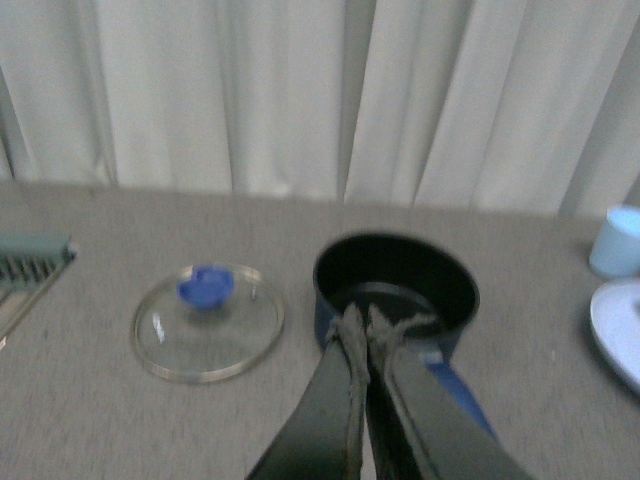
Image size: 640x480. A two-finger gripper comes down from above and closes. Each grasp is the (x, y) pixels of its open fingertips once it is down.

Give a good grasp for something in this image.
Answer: [[169, 310], [244, 297]]

